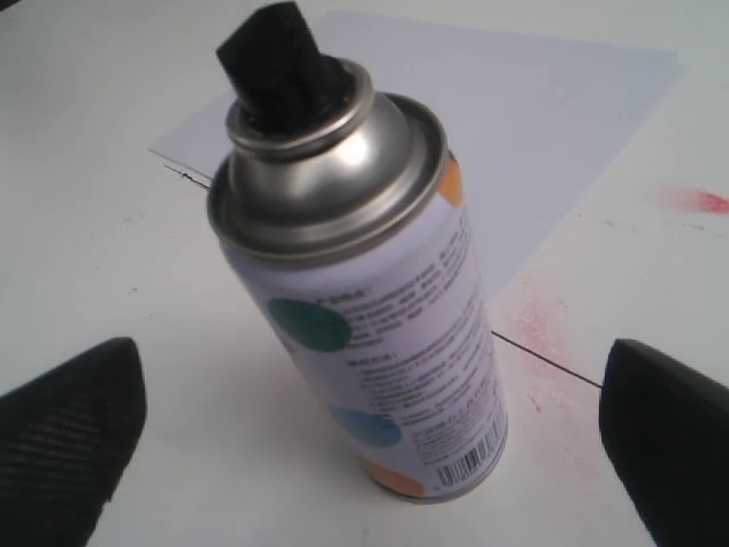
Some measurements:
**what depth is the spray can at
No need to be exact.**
11 centimeters

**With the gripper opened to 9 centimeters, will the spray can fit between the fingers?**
yes

